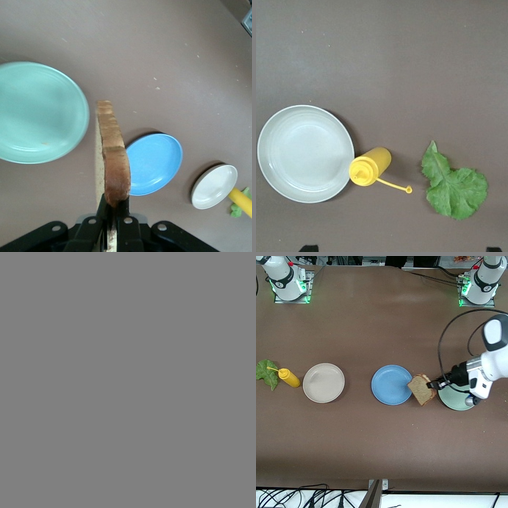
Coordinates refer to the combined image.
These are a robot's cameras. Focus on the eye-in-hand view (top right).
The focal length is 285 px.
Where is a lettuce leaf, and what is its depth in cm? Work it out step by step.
Location: (454, 185)
Edges: (421, 167), (480, 206)
Apparent size = √((480 − 421)² + (206 − 167)²) = 71 px
Actual size ≈ 14.5 cm
Distance from the camera = focal length × actual size ÷ apparent size = 285 × 14.5 ÷ 71 = 58.2 cm
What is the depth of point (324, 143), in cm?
58.0
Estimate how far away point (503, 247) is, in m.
0.602
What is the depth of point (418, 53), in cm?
55.1
